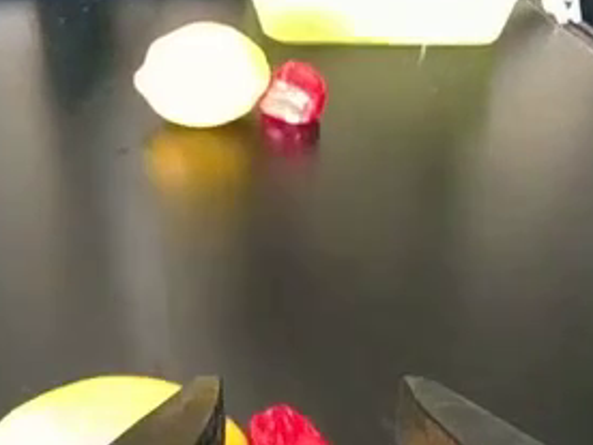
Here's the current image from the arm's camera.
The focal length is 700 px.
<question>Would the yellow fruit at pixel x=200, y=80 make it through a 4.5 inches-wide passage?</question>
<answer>Yes.</answer>
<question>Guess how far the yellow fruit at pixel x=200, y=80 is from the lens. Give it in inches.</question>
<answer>14.3</answer>
